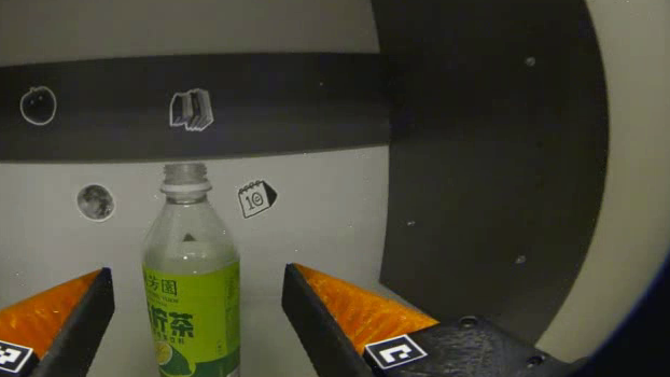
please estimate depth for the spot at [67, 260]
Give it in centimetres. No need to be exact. I'd estimate 28 centimetres.
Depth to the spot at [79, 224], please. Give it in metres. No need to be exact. Maybe 0.28 metres.
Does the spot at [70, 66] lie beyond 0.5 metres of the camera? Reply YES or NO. NO.
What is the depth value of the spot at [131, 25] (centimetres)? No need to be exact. It's about 26 centimetres away.
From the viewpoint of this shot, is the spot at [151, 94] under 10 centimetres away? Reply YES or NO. NO.
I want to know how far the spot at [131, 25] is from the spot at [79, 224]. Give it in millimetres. 242 millimetres or so.
